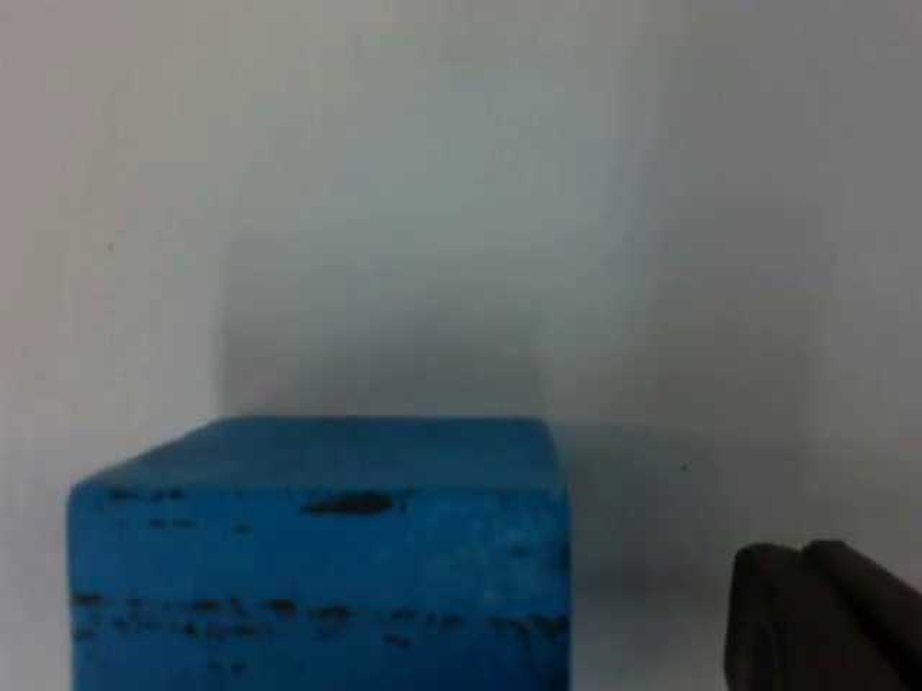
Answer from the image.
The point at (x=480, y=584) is 5 cm above the tabletop.
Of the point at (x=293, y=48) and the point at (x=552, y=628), the point at (x=552, y=628) is higher.
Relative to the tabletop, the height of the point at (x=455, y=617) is 5 cm.
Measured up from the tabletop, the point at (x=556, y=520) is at 5 cm.
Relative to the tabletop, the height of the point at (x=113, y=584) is 5 cm.
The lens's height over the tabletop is 14 cm.
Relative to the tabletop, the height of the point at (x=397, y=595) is 5 cm.
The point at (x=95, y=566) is 5 cm above the tabletop.
